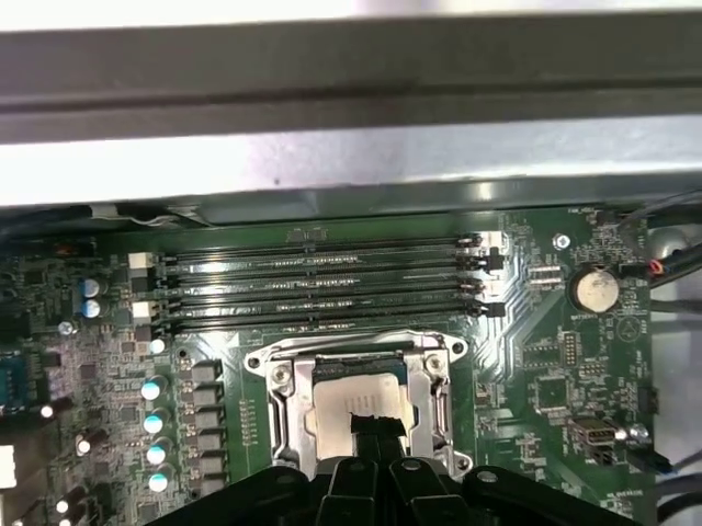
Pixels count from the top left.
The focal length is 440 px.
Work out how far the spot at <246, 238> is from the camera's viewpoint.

0.198 m

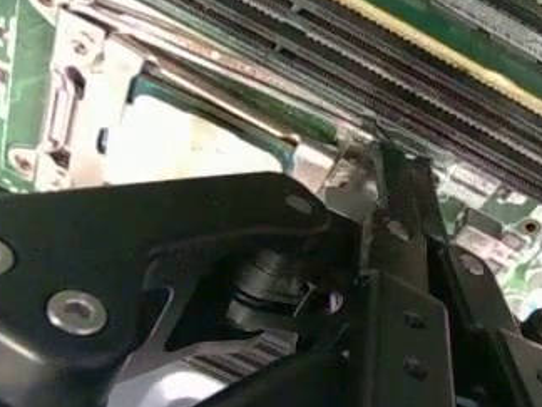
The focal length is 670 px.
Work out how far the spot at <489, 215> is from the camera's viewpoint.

0.160 m

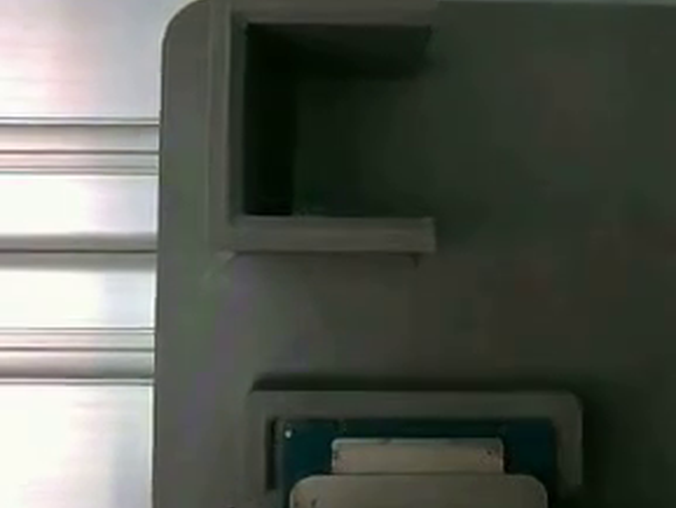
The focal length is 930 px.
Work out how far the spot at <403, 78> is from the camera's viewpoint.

0.171 m

